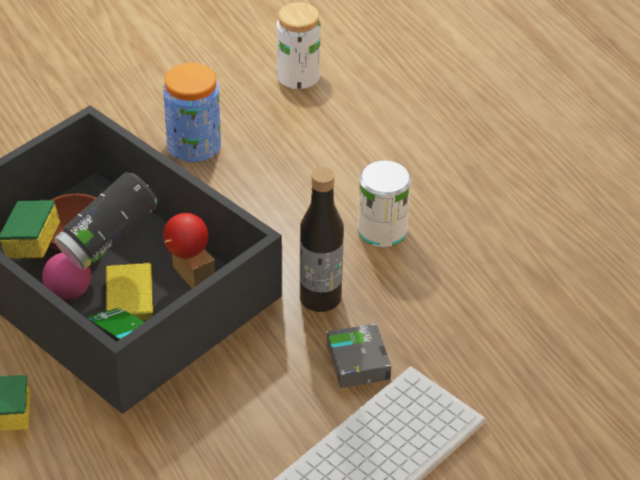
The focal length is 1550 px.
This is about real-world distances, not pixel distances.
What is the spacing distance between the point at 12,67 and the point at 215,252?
56.9 cm

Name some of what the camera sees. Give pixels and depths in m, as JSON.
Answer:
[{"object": "box", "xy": [358, 355], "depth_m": 2.084}, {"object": "card", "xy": [117, 321], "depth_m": 2.103}]

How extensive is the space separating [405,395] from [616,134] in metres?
0.66

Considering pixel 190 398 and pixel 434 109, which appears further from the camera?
pixel 434 109

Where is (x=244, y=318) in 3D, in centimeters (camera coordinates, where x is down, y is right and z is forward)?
(10.9, -10.5, 215.3)

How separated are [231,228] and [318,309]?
166 mm

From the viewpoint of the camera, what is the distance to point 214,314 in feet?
6.85

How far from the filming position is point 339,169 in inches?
94.35

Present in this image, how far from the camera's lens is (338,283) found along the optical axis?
2157 millimetres

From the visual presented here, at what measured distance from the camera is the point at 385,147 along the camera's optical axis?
2435mm

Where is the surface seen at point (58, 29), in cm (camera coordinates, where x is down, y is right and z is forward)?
(-35.8, -44.5, 264.4)

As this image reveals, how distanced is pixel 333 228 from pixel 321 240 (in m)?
0.02

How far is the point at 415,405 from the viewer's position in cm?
203.8

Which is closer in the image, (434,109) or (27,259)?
(27,259)

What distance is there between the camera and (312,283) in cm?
214.3

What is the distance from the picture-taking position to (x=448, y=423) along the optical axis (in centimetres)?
202.0

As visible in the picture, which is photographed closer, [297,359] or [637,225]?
[297,359]

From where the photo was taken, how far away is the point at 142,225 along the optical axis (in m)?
2.30
